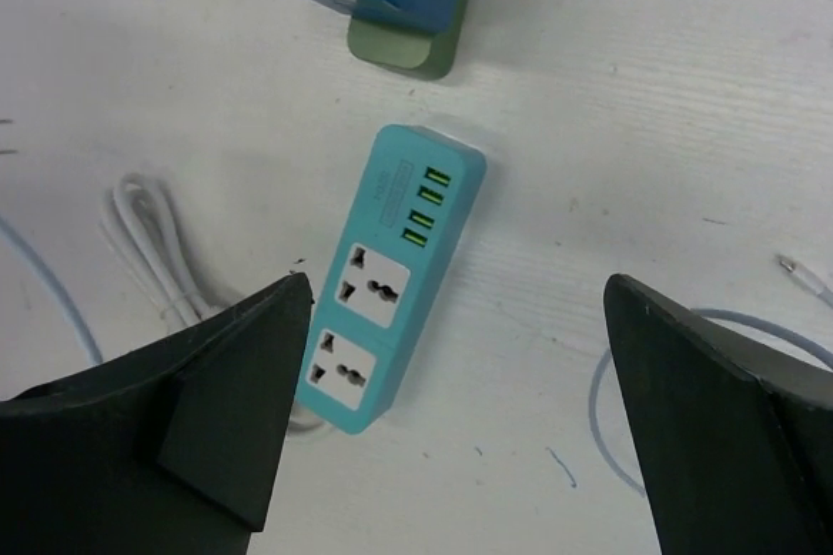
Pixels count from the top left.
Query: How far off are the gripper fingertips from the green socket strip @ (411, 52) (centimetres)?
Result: Close to 14.7 centimetres.
